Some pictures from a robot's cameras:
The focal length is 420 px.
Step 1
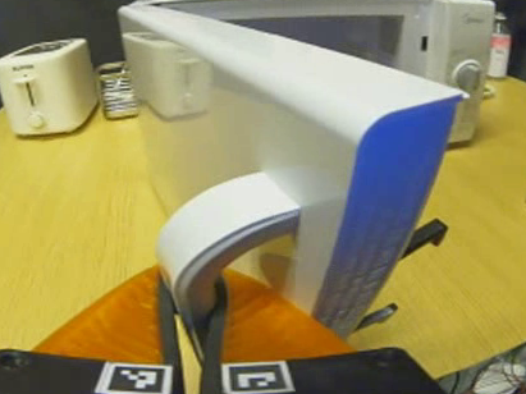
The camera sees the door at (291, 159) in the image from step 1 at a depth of 111 mm.
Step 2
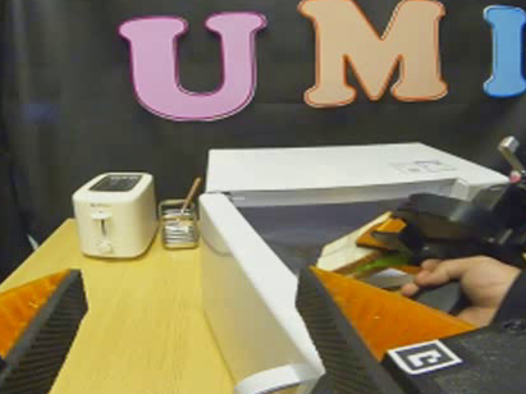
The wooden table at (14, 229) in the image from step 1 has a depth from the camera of 361 mm.
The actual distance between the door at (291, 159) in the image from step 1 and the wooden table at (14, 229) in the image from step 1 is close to 363 mm.
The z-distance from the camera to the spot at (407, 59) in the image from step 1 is 451 mm.
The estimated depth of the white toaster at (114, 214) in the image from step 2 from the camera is 697 mm.
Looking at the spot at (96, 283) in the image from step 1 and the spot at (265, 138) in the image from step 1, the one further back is the spot at (96, 283) in the image from step 1.
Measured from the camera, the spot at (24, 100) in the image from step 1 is 531 mm away.
